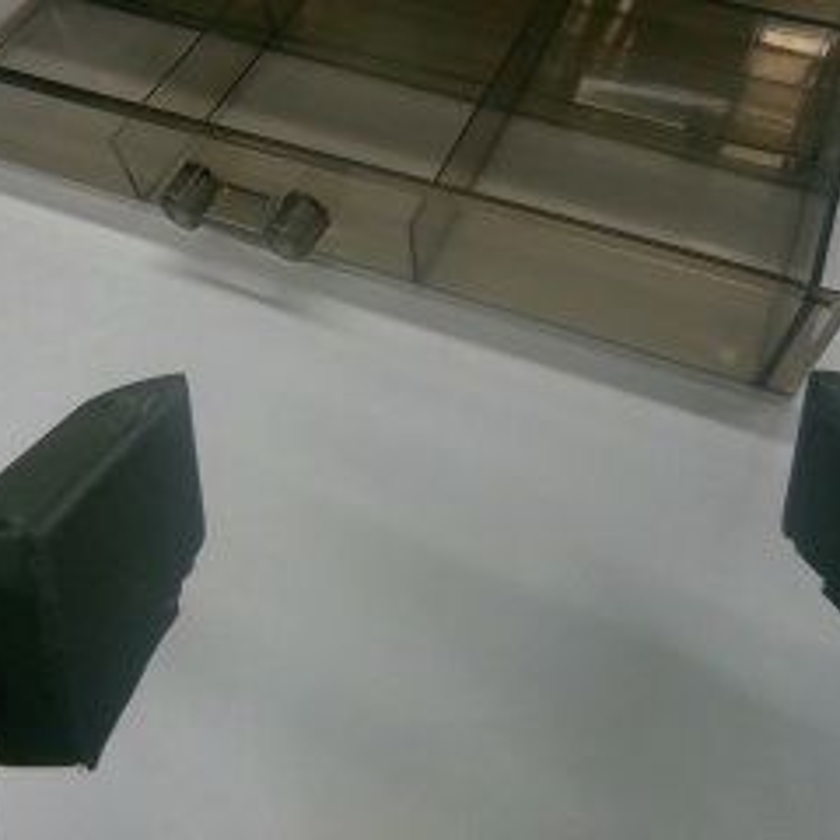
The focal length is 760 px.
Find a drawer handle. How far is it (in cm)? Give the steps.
Location: (285, 222)
Edges: (170, 187), (321, 234)
Span in the image = sqrt((321 - 170)**2 + (234 - 187)**2) = 158 px
True span ~ 3.3 cm
Distance = focal length * true span / span in the image = 760 * 3.3 / 158 = 15.9 cm
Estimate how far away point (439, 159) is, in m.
0.183
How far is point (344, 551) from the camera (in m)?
0.134
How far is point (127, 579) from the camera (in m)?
0.077
